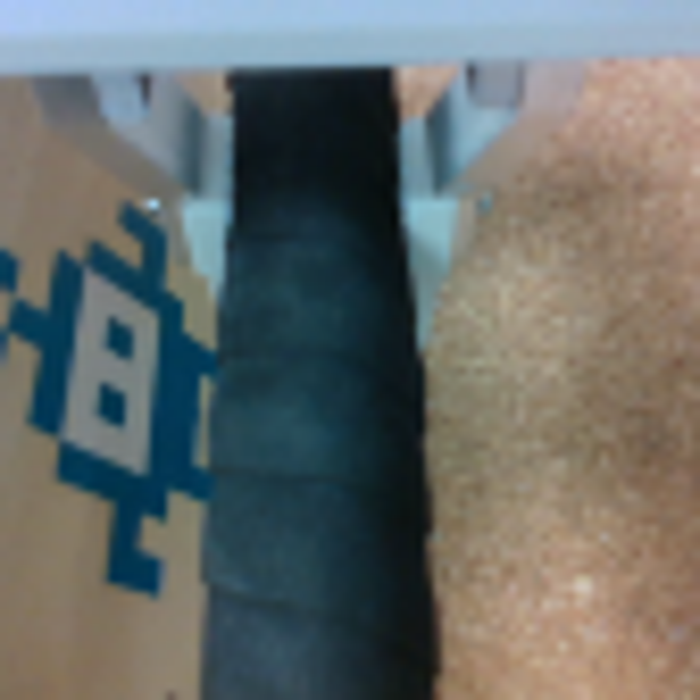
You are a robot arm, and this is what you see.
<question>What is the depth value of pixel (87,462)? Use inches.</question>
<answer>6.1 inches.</answer>
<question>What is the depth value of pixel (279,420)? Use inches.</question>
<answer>4.6 inches.</answer>
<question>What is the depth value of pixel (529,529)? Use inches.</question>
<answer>10.0 inches.</answer>
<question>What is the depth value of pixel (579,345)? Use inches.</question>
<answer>10.7 inches.</answer>
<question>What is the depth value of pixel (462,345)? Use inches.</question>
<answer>11.5 inches.</answer>
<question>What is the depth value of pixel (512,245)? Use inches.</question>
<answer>11.7 inches.</answer>
